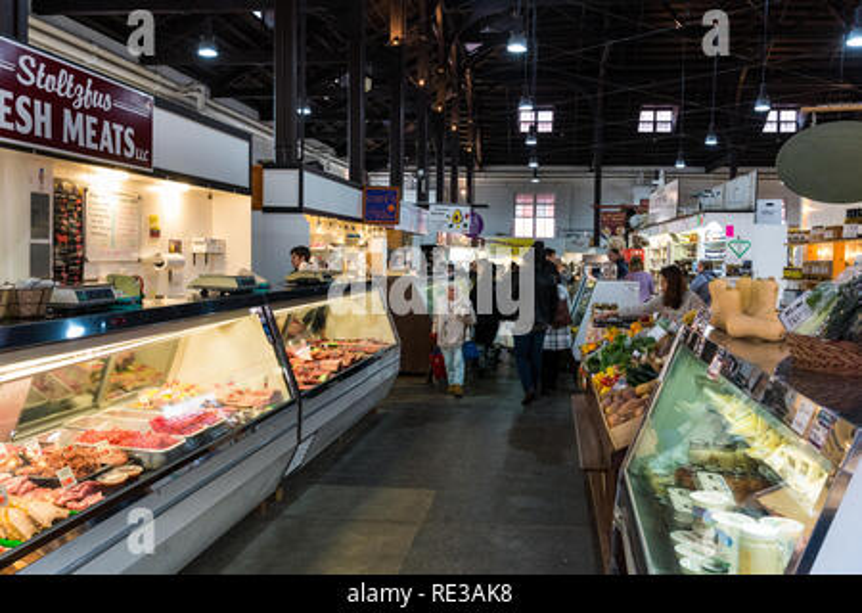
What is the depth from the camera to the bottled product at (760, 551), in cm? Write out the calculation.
Edge pixels: (759, 521), (760, 574)
Actual size parallel to the image plane ≈ 14.6 cm
Size in the image = √((760 − 759)² + (574 − 521)²) = 53 px
Focal length ≈ 680 px
Depth = focal length × actual size ÷ size in the image = 680 × 14.6 ÷ 53 = 187.3 cm
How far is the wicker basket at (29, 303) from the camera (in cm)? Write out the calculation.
Edge pixels: (8, 300), (50, 300)
Actual size parallel to the image plane ≈ 15.9 cm
Size in the image = 50 − 8 = 42 px
Depth = focal length × actual size ÷ size in the image = 680 × 15.9 ÷ 42 = 257.4 cm
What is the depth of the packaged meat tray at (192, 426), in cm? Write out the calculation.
Edge pixels: (150, 429), (225, 420)
Actual size parallel to the image plane ≈ 37.8 cm
Size in the image = √((225 − 150)² + (429 − 420)²) = 76 px
Depth = focal length × actual size ÷ size in the image = 680 × 37.8 ÷ 76 = 338.2 cm
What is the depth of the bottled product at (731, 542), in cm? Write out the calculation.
Edge pixels: (747, 514), (728, 573)
Actual size parallel to the image plane ≈ 18.3 cm
Size in the image = √((747 − 728)² + (573 − 514)²) = 62 px
Depth = focal length × actual size ÷ size in the image = 680 × 18.3 ÷ 62 = 200.7 cm
